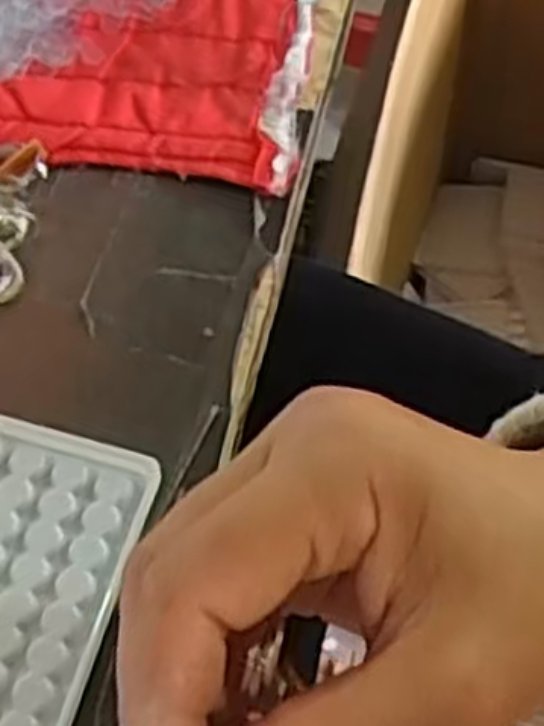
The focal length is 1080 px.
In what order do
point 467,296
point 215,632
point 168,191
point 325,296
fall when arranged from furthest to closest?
1. point 467,296
2. point 325,296
3. point 168,191
4. point 215,632

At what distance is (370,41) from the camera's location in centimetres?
125.8

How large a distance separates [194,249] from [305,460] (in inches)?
8.91

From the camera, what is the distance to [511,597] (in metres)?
0.212

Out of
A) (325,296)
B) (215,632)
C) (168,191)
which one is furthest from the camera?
(325,296)

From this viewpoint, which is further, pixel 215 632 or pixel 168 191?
pixel 168 191

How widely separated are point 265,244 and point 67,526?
0.136 m

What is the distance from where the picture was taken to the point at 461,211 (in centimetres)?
115.0

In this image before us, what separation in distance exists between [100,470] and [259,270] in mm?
101

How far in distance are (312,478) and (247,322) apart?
8.02 inches

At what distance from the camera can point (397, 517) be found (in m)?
0.206

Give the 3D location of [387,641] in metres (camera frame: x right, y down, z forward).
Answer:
(0.022, 0.054, 0.213)

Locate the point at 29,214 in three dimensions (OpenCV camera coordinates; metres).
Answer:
(-0.097, -0.059, 0.426)

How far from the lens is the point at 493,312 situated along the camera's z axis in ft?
3.613

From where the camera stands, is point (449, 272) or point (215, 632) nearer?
point (215, 632)

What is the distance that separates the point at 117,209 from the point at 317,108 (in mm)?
97

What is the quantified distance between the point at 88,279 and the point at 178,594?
237 millimetres

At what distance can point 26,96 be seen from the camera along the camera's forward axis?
0.453m

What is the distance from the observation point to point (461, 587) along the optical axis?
210 millimetres

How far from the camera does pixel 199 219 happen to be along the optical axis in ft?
1.410

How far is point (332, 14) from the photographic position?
0.474 metres

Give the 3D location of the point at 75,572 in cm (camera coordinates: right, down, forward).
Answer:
(-6.4, 6.8, 35.2)

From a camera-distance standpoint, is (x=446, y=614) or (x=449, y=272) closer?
(x=446, y=614)
